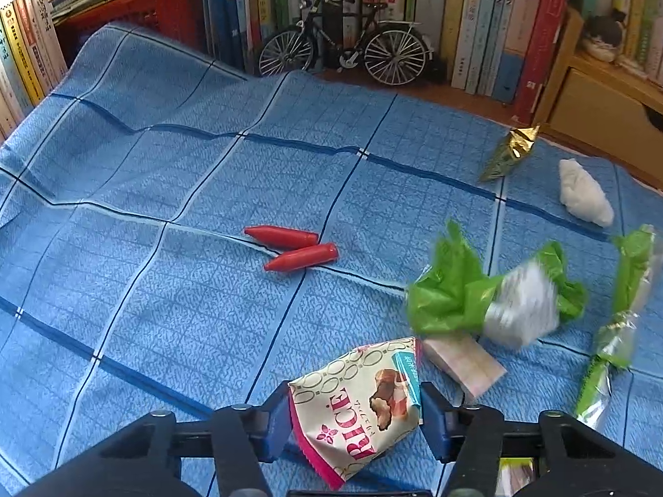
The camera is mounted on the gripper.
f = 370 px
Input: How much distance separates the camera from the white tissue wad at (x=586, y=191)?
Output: 9.3 in
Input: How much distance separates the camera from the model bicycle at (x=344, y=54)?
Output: 12.4 in
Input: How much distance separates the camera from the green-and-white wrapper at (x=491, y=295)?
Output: 6.6 in
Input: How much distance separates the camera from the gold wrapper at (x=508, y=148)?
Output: 9.5 in
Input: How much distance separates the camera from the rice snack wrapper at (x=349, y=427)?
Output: 5.6 in
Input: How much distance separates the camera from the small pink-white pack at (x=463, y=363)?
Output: 7.2 in
